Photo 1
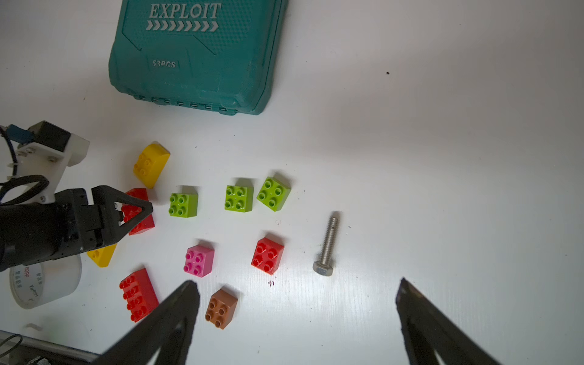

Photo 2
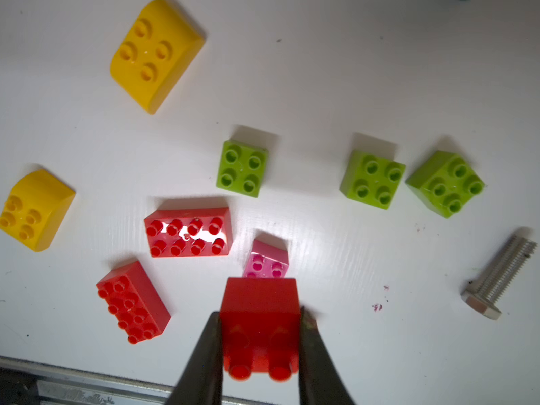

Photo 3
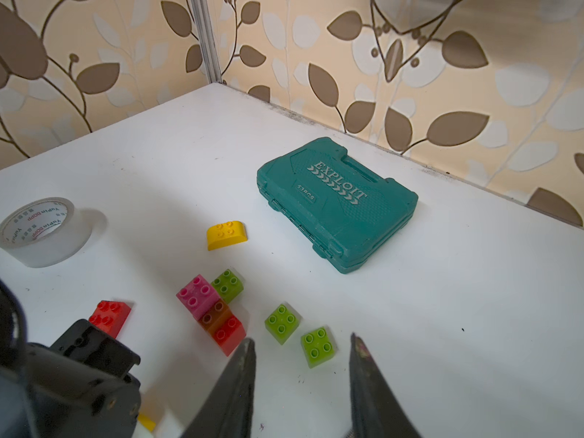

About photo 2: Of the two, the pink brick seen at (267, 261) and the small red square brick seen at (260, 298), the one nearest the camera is the small red square brick.
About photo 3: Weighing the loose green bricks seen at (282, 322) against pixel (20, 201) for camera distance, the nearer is the loose green bricks seen at (282, 322).
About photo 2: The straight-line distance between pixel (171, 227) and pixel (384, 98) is 18 centimeters.
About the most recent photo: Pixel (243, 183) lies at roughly 52 centimeters from the camera.
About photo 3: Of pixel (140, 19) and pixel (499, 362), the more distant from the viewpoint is pixel (140, 19).
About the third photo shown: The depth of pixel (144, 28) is 67 centimeters.
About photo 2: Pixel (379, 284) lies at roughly 21 centimeters from the camera.
